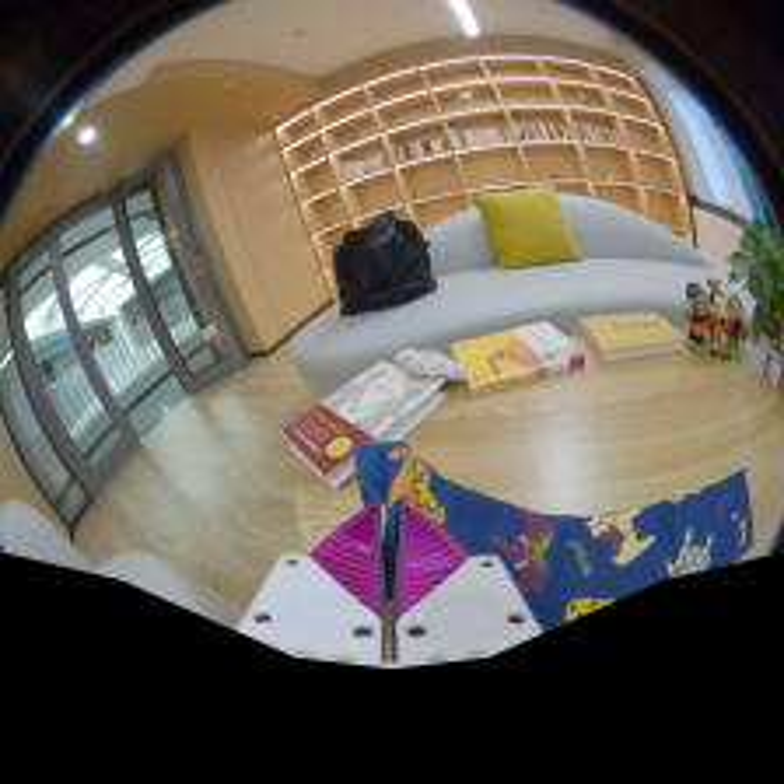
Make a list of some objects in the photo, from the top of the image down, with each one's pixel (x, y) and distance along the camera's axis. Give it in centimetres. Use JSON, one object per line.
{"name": "yellow pillow", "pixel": [526, 225], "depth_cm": 107.9}
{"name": "black bag", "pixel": [383, 264], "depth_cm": 98.7}
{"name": "gray sofa", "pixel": [631, 264], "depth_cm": 93.5}
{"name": "glass door", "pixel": [183, 306], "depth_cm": 215.5}
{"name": "yellow book", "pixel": [645, 334], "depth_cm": 39.7}
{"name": "yellow book", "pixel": [533, 351], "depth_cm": 46.6}
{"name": "white crumpled tissue", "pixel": [414, 362], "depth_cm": 46.9}
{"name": "red and white book", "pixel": [383, 404], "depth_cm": 44.0}

